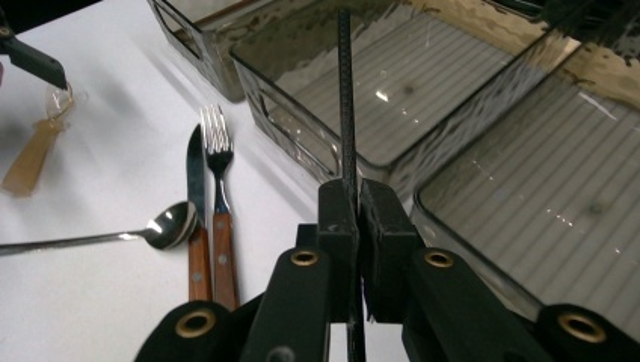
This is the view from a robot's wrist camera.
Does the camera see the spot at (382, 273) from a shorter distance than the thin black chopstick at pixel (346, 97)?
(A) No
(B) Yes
B
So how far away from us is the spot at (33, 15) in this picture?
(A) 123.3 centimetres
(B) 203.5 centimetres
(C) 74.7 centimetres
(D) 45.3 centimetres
D
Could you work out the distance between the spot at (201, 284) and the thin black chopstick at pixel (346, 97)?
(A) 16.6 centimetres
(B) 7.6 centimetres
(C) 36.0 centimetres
A
